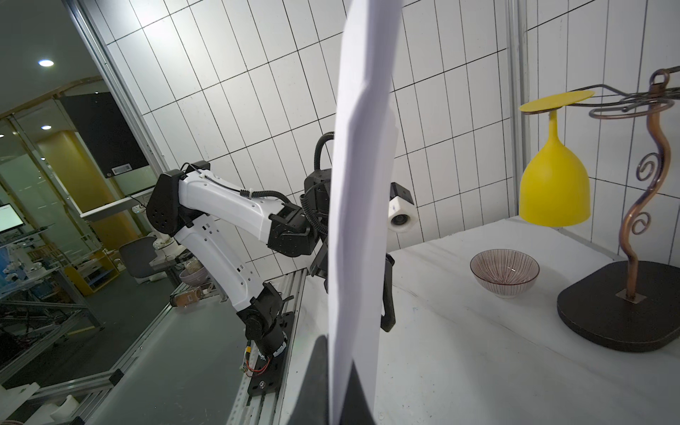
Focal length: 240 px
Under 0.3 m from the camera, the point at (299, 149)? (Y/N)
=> N
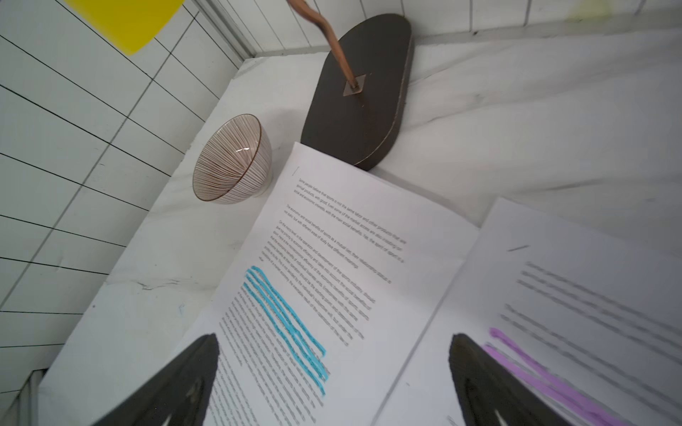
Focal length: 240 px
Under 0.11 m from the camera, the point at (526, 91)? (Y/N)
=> N
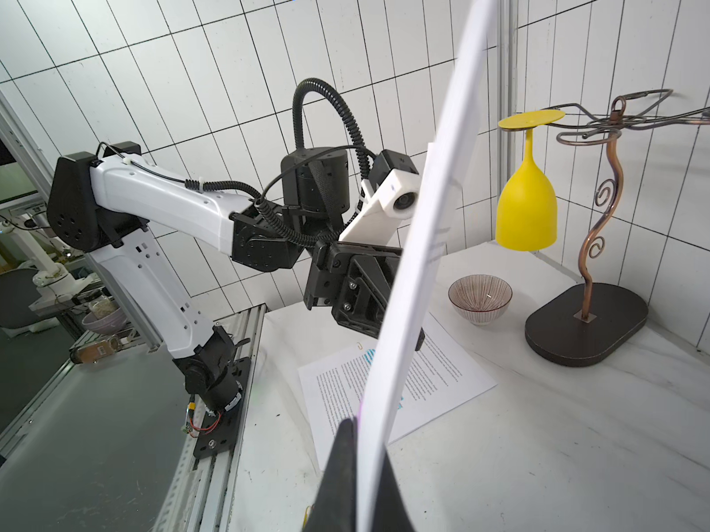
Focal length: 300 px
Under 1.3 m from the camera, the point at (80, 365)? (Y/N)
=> Y
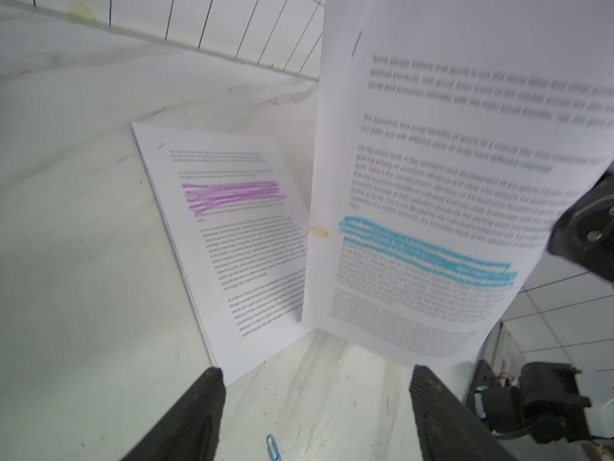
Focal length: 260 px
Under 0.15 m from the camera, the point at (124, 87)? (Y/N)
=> N
